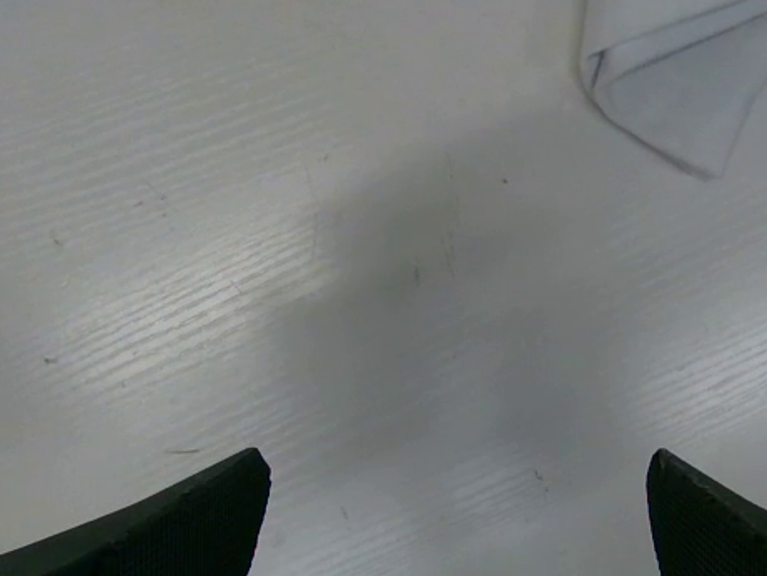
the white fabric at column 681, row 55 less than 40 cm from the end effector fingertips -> yes
